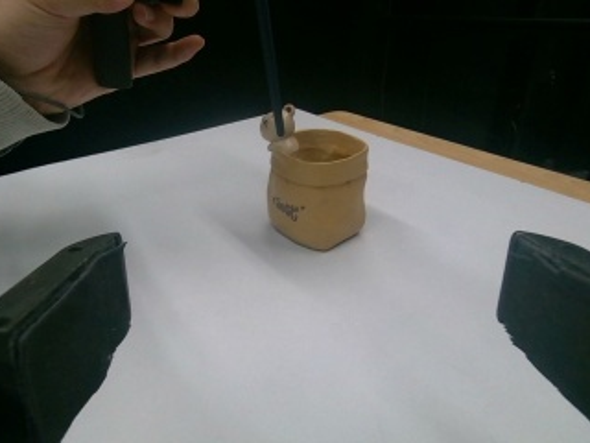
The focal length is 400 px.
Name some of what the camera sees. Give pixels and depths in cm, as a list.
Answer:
- tan pot (316,189): 29.7 cm

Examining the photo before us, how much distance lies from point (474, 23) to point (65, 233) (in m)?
1.278

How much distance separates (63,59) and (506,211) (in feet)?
1.241

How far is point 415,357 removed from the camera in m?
0.233

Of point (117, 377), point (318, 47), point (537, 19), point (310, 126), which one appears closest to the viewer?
point (117, 377)

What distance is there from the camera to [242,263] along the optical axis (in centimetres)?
31.4

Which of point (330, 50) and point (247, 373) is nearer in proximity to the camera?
point (247, 373)

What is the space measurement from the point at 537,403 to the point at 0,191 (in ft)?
1.727

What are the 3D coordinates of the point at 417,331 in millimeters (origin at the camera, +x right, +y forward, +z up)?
(75, 249, -67)

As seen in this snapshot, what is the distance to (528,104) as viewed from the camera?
1360 millimetres

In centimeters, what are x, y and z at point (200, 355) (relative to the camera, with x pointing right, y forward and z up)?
(-5.7, 23.5, -7.9)

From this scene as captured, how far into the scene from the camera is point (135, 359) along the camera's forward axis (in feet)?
0.763

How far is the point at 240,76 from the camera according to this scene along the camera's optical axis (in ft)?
3.760

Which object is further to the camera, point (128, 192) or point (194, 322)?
point (128, 192)

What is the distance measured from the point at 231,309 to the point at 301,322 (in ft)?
0.159

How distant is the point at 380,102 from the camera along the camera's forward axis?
1565mm

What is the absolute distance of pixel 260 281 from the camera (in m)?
0.294

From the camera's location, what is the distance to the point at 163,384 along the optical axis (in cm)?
21.8
